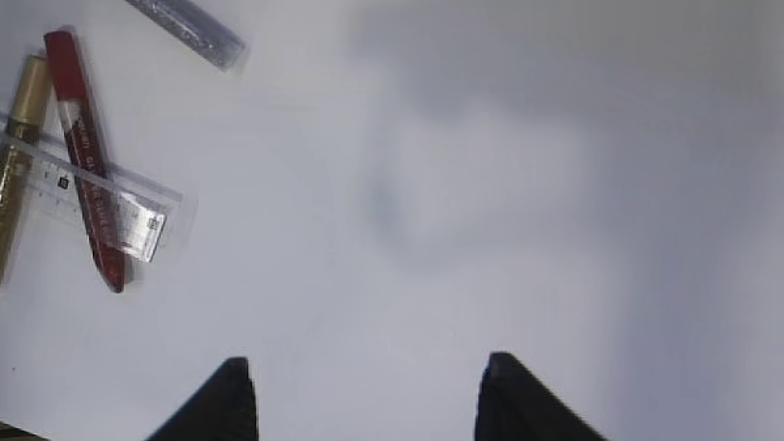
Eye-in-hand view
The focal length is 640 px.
the glue sticks @ [85, 151] offset from fingertips along pointing direction - 21.0 centimetres.
the glue sticks @ [85, 151] lateral offset from jaws - Left by 13.2 centimetres.
